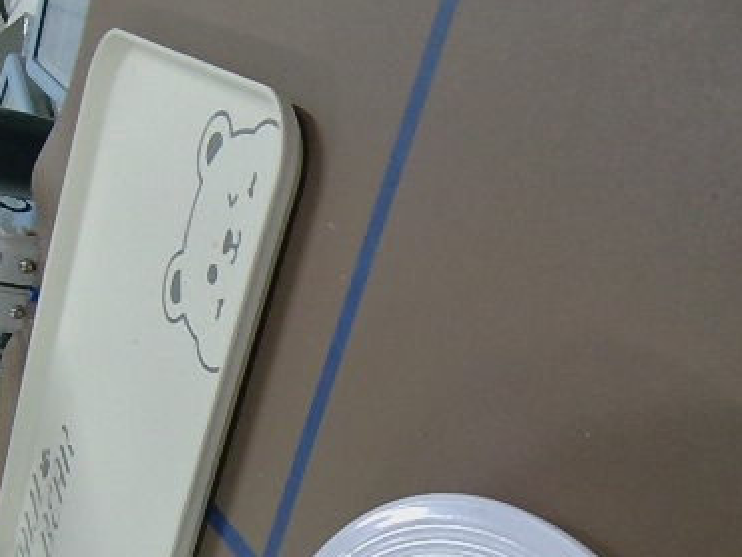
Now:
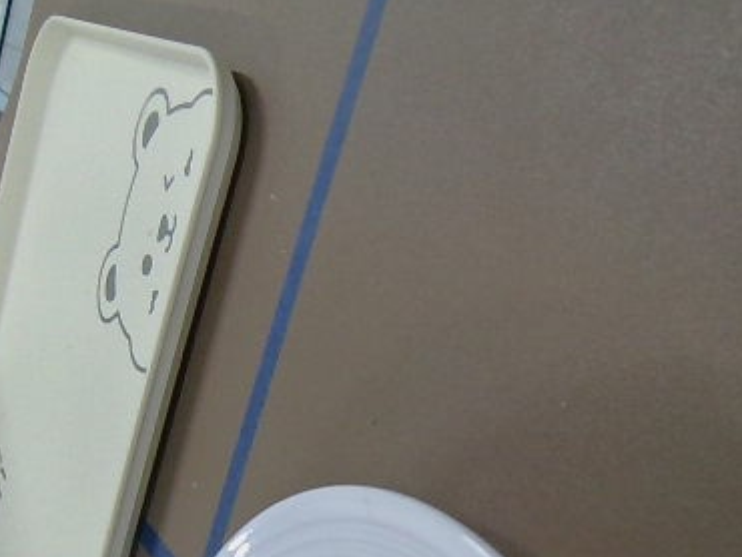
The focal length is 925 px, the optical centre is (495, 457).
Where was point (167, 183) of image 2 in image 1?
[231, 201]
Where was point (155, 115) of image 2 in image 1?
[218, 136]
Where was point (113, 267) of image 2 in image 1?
[178, 272]
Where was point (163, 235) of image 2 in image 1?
[228, 248]
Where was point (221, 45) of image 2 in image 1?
[282, 78]
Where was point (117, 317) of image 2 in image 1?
[183, 318]
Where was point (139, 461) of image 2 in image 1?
[209, 452]
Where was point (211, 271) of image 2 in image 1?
[274, 285]
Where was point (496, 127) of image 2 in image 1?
[533, 192]
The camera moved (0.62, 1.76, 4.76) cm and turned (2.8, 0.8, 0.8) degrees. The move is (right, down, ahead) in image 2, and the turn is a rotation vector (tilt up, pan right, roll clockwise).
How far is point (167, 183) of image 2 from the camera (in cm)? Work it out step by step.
Same point in image 1: (231, 201)
Lens distortion: small
Without the rotation = (231, 201) rotated by (-2.8, -0.8, -0.8) degrees = (217, 252)
Parallax in y = 252 - 183 = 69 px
Pixels from centre = 252 - 457 = -205 px
Depth = (focal length * move down - pixels from centre * move ahead) / parallax = (925 * 1.76 - (-205) * 4.76) / 69 = (1628 - (-975.8)) / 69 = 2603.8 / 69 = 37.7 cm
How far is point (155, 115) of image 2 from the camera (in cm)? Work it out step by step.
Same point in image 1: (218, 136)
Lens distortion: small
Without the rotation = (218, 136) rotated by (-2.8, -0.8, -0.8) degrees = (204, 189)
Parallax in y = 189 - 115 = 74 px
Pixels from centre = 189 - 457 = -268 px
Depth = (focal length * move down - pixels from centre * move ahead) / parallax = (925 * 1.76 - (-268) * 4.76) / 74 = (1628 - (-1275.68)) / 74 = 2903.68 / 74 = 39.2 cm
